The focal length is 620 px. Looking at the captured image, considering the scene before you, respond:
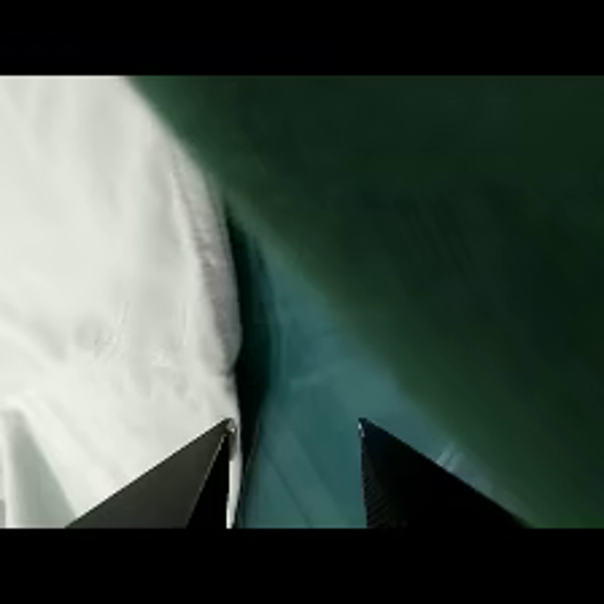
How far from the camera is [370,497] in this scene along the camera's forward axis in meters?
0.152

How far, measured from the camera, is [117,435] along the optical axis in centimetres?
29.8

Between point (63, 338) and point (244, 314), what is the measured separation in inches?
4.18

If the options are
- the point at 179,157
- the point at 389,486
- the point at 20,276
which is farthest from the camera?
the point at 20,276

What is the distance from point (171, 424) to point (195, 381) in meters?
0.032

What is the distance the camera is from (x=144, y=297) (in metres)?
0.243

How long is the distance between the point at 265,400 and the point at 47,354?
0.124 m

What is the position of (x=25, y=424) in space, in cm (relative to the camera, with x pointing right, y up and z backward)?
(-13.2, -5.0, -34.4)

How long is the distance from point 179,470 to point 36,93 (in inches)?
6.52

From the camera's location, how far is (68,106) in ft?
0.727

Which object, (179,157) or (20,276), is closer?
(179,157)

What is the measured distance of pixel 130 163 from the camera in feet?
0.712

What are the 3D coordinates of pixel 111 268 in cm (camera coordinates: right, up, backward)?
(-6.0, 2.7, -24.7)

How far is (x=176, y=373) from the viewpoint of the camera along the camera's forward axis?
0.830ft

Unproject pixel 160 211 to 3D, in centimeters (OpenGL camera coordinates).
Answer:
(-3.6, 4.4, -21.9)

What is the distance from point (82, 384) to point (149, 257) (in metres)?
0.093

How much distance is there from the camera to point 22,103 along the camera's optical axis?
0.767 feet

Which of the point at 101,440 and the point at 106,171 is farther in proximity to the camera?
the point at 101,440

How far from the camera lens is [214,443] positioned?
14.6cm

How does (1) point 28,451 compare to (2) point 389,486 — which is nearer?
(2) point 389,486

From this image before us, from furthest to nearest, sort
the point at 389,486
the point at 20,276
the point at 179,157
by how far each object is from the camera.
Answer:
the point at 20,276, the point at 179,157, the point at 389,486

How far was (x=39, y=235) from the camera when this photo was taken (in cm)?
26.4

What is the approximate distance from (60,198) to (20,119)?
32 millimetres
